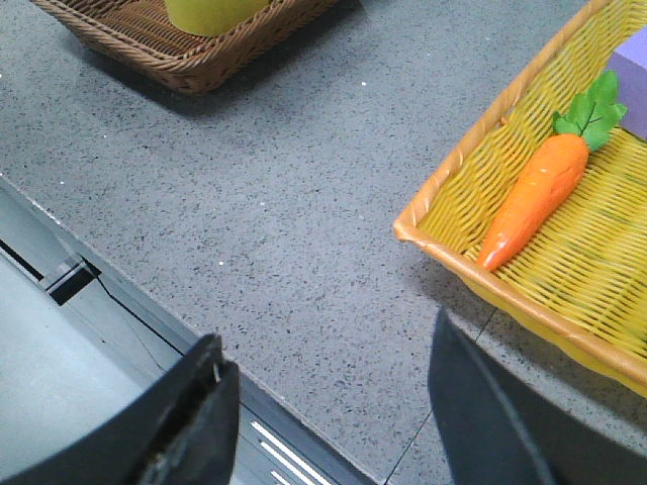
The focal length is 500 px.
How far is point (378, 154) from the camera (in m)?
0.434
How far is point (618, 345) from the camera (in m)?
0.318
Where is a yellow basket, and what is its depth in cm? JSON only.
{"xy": [573, 287], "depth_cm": 34.3}
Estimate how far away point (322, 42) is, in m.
0.536
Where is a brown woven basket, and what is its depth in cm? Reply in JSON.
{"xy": [102, 30], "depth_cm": 43.8}
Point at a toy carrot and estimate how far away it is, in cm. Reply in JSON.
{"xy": [553, 171], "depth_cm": 36.3}
